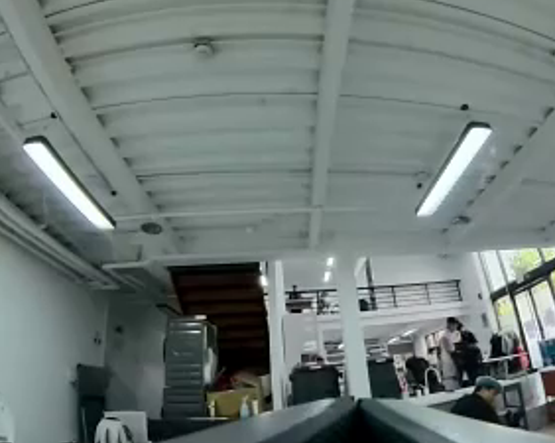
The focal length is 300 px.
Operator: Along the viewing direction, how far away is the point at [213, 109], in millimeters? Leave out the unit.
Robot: 2104
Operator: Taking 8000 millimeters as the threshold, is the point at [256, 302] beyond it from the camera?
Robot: No
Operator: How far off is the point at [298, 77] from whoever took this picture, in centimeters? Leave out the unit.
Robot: 185.4
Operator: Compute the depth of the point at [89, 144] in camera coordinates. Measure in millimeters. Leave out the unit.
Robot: 2145
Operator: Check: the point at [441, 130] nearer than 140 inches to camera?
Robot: Yes
